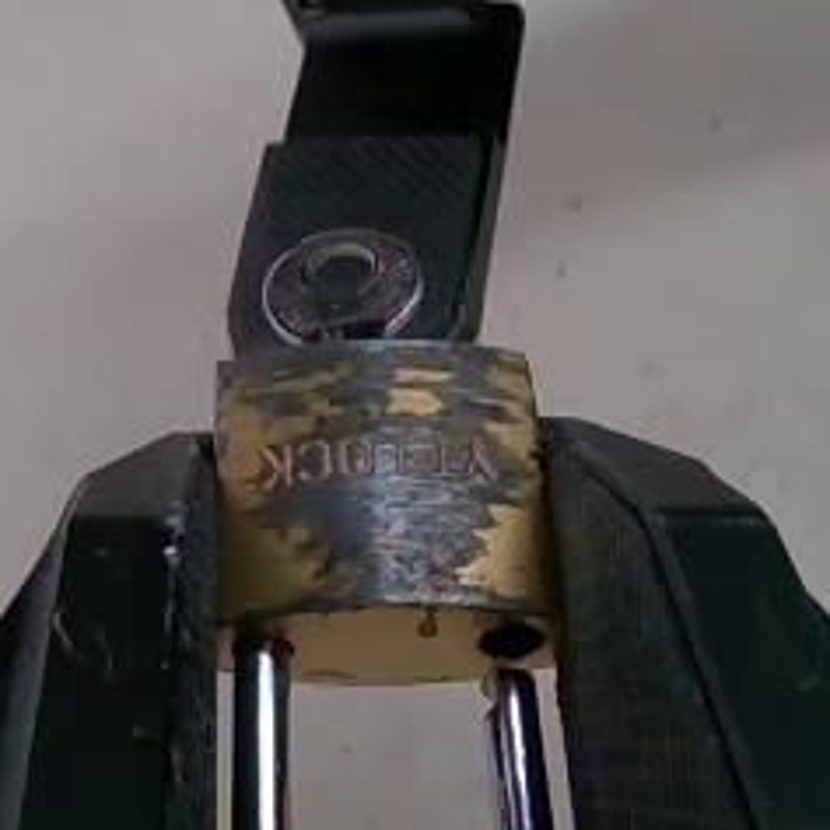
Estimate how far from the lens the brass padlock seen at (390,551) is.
9.0 cm or so.
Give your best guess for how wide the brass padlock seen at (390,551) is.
Looks like 2.2 cm.
